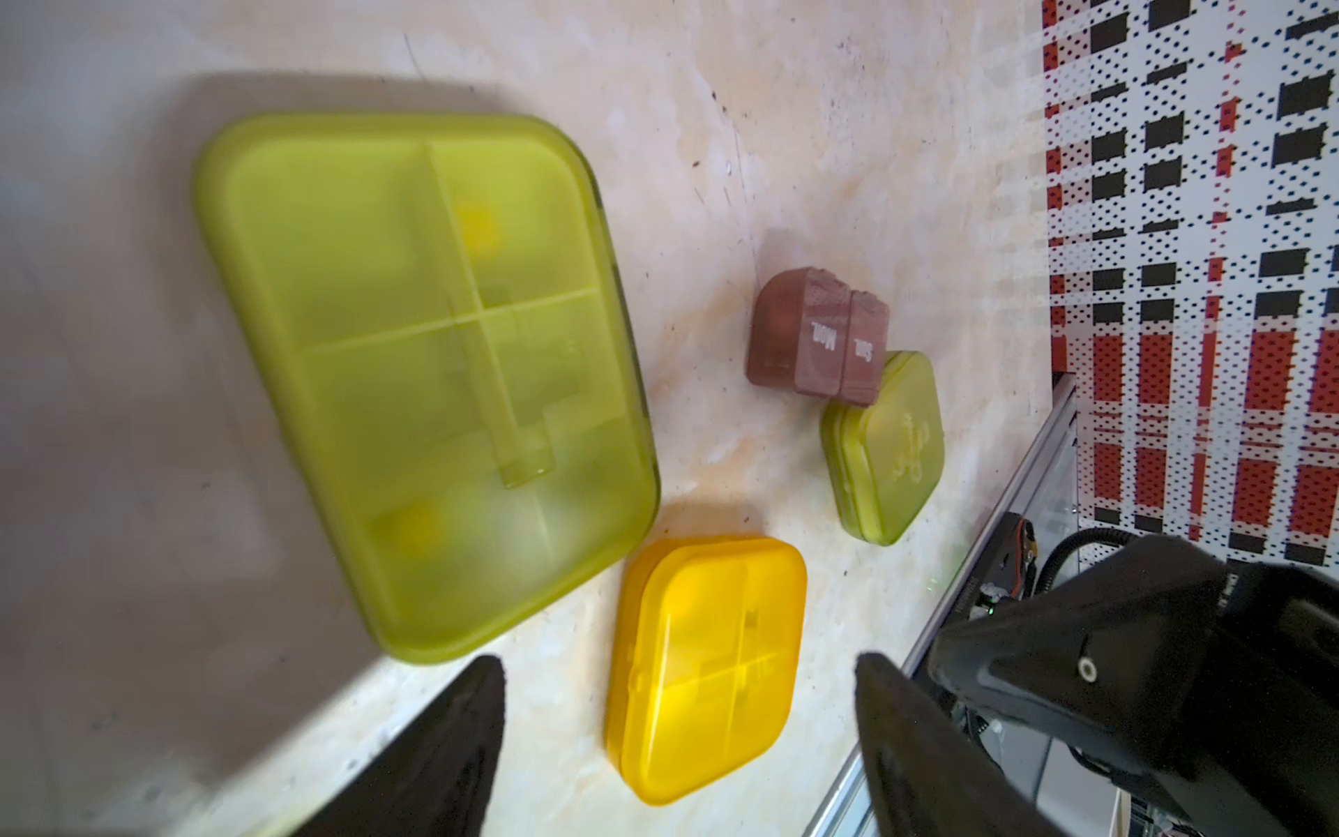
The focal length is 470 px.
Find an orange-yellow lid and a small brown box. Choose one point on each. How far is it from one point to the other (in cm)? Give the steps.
Orange-yellow lid: pixel (713, 594), depth ≈ 14.5 cm
Small brown box: pixel (802, 309), depth ≈ 15.3 cm
Offset across the image ≈ 8.9 cm
Depth offset = 15.3 − 14.5 = 0.8 cm
Distance = √(offset across the image² + depth offset²) = √(8.9² + 0.8²) = 8.9 cm
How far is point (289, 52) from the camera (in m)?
0.086
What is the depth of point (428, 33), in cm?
10.0
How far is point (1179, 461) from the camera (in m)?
0.462
